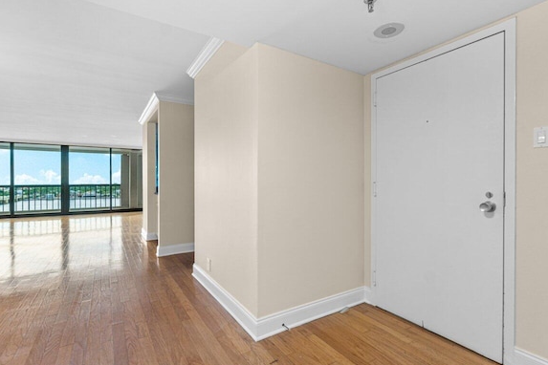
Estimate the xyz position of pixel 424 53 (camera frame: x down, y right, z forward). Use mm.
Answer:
(-1036, 1213, 2220)

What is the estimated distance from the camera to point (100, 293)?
2981 mm

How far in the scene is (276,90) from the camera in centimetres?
222

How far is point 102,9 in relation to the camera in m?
2.26

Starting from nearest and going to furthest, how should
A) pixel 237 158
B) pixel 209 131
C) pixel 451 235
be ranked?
pixel 451 235 < pixel 237 158 < pixel 209 131

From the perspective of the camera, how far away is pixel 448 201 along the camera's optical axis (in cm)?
206

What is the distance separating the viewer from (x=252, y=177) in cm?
219

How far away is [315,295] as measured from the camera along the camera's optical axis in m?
2.41

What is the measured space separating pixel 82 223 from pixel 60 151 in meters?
3.61

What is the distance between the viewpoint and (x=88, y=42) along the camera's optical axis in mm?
2818

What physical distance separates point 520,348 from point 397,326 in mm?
786

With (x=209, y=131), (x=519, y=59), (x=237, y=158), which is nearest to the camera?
(x=519, y=59)

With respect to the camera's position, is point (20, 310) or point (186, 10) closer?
point (186, 10)

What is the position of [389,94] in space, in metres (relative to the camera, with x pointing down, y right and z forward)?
(-0.80, 1.05, 2.49)

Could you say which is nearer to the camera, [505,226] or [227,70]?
[505,226]

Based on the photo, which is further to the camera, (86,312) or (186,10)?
(86,312)

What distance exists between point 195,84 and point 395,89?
2359 mm

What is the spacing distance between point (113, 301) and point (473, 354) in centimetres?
310

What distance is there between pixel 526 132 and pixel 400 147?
2.81 feet

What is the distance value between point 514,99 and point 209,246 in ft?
9.45

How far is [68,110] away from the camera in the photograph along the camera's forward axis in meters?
5.59

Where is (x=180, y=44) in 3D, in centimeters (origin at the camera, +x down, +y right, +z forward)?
(-141, -95, 287)

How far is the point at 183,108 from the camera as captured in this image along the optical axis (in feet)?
15.6
